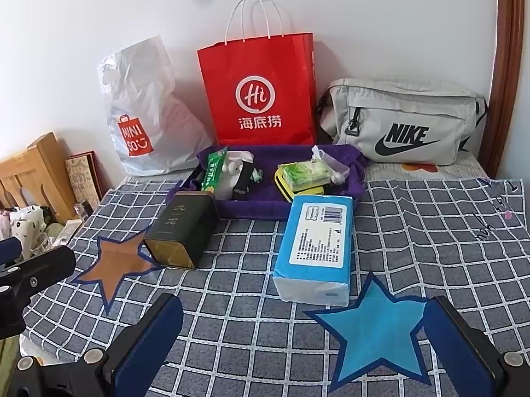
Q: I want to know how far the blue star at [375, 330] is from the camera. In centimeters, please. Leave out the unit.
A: 31.1
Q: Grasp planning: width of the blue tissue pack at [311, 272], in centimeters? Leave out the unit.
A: 8.9
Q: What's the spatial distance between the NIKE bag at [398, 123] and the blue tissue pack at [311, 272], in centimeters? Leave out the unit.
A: 38.8
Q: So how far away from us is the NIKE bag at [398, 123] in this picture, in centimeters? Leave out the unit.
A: 54.5
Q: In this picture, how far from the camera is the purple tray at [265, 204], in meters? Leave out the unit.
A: 0.461
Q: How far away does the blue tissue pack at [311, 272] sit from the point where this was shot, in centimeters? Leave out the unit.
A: 32.4
